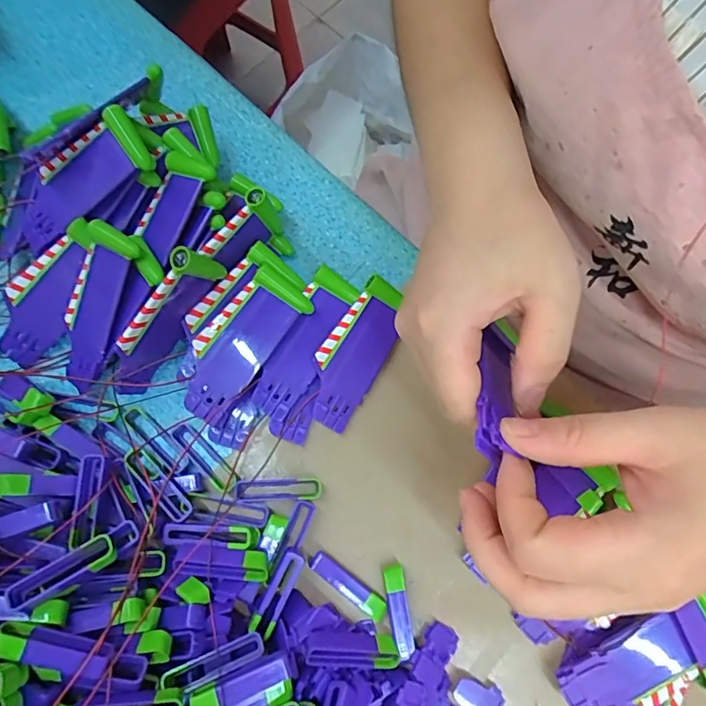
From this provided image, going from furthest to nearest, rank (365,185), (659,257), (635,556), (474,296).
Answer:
(365,185) → (659,257) → (474,296) → (635,556)

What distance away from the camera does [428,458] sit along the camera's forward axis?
0.29 m

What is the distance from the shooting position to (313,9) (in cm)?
128.3

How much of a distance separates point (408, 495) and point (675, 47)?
23.3cm

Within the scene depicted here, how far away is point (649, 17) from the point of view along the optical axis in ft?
0.58

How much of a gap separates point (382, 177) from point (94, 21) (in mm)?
268

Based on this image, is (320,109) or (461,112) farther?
(320,109)

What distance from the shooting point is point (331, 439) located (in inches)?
11.45

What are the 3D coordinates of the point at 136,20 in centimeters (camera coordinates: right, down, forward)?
(-15.0, -23.1, 34.9)

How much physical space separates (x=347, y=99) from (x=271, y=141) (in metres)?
0.51

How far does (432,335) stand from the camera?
0.20 meters

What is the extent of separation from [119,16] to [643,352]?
41.3cm

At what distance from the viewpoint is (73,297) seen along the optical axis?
0.923ft

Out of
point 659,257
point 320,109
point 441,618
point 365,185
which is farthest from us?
point 320,109

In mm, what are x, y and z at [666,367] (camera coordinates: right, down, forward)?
(183, 8, 293)

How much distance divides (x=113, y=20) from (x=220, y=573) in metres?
0.37

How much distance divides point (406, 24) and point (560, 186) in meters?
0.14

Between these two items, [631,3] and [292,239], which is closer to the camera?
[631,3]

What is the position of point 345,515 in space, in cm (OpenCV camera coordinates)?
(-0.4, 9.2, 28.3)

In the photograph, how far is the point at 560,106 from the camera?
22.3cm

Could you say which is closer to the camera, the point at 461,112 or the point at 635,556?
the point at 635,556

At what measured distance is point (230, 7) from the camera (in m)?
0.86

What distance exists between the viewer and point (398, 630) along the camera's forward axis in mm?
253
